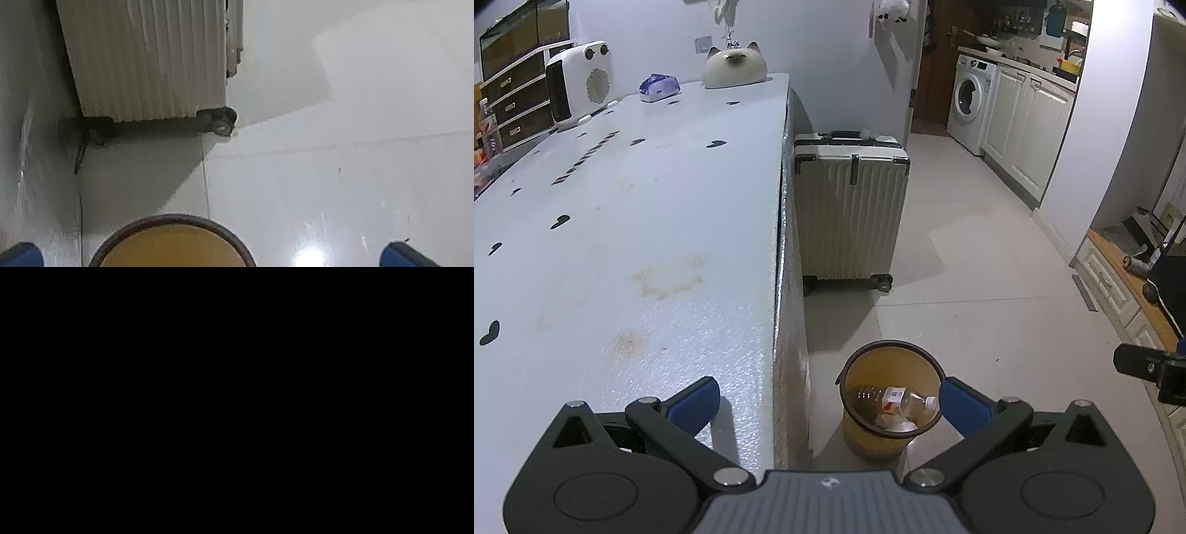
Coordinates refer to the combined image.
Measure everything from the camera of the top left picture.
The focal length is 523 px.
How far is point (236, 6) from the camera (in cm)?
130.0
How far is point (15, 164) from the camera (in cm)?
72.1
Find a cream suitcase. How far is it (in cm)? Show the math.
Location: (144, 10)
Opposite edges: (58, 14), (226, 1)
Size in the image = sqrt((226 - 58)**2 + (14 - 1)**2) = 169 px
Physical size ~ 34.2 cm
Distance from the camera = focal length * physical size / size in the image = 523 * 34.2 / 169 = 105.8 cm
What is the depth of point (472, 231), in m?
1.037
